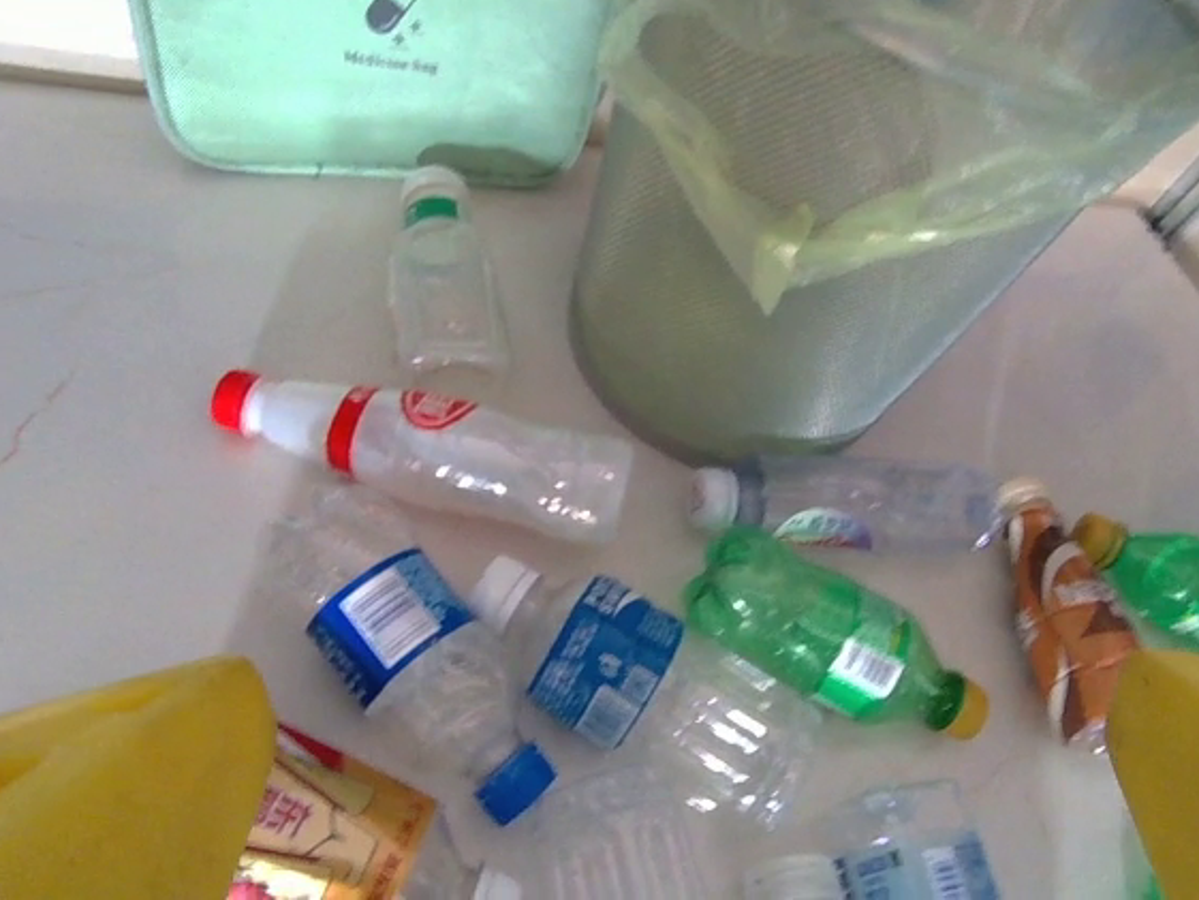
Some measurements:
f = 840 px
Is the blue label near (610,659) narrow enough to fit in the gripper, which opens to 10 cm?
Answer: Yes
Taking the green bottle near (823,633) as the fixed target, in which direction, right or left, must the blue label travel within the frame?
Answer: right
